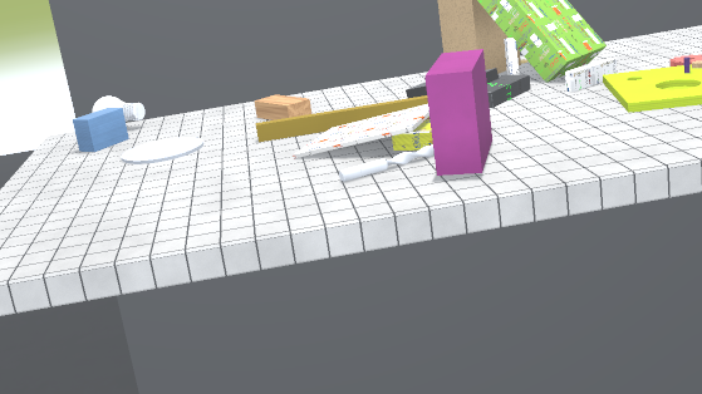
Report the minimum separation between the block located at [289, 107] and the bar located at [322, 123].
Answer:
6.3 cm
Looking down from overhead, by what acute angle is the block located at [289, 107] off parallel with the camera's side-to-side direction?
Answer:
51°
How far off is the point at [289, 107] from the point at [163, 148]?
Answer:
17.2 cm
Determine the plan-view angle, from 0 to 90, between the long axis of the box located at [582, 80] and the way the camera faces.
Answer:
55°
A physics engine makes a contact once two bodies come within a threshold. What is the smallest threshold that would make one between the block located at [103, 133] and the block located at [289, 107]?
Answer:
17.9 cm
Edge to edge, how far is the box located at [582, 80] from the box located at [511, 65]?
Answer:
8.1 cm
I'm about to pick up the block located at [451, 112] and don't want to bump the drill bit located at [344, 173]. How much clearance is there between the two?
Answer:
0.6 cm
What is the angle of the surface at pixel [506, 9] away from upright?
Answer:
0°
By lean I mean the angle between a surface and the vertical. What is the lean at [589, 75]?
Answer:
1°
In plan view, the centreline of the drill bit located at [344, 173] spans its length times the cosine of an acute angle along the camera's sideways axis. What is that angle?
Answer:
27°
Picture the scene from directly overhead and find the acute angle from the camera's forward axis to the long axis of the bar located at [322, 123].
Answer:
87°
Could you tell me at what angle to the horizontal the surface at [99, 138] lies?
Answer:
90°
